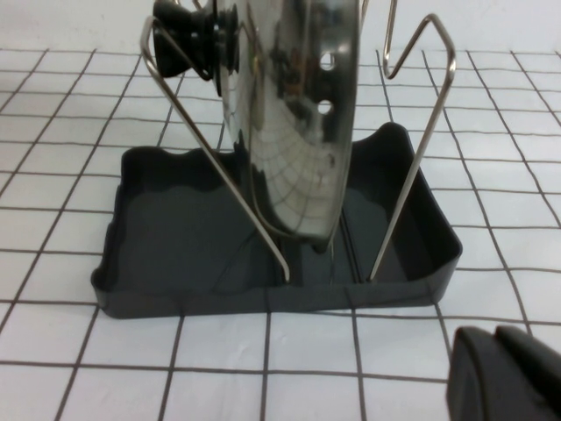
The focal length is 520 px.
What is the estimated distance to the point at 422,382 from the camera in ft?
0.896

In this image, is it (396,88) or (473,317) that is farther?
(396,88)

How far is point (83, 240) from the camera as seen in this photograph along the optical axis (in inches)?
13.76

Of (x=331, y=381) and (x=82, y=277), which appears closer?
(x=331, y=381)

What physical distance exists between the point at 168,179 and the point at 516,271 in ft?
0.816

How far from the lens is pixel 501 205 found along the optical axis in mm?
382

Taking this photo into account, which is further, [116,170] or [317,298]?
[116,170]

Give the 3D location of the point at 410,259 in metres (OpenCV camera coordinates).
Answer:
(0.086, 0.022, 0.338)

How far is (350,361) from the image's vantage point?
0.281m

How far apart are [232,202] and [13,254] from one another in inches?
5.77

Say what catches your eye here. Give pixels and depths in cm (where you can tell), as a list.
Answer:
- pot lid (294, 123)
- rack (176, 263): 33.4 cm

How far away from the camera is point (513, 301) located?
1.033 ft

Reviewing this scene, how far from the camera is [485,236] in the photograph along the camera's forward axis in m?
0.357

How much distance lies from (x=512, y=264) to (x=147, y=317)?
228 millimetres

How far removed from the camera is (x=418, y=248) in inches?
13.58

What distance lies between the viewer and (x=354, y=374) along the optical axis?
0.906 ft

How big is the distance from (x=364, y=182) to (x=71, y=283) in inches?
8.53

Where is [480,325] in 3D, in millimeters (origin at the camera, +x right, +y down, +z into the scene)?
(116, 58, 301)
